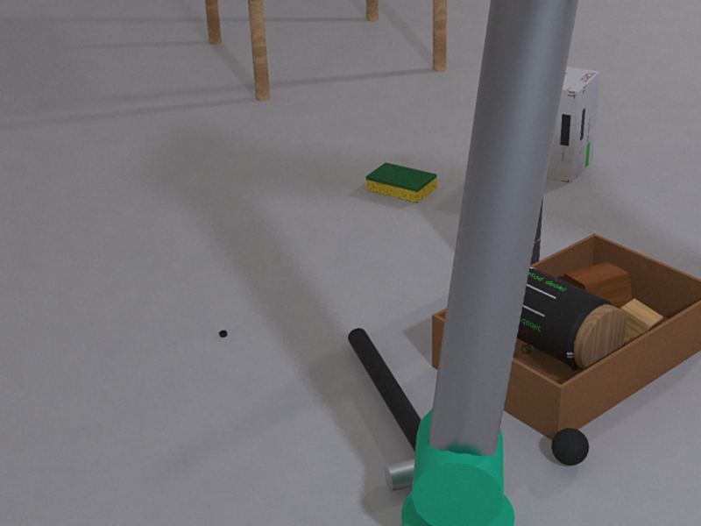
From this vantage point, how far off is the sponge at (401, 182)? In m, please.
roughly 1.75 meters

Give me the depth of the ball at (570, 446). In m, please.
roughly 1.16 meters

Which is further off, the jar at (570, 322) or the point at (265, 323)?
the point at (265, 323)

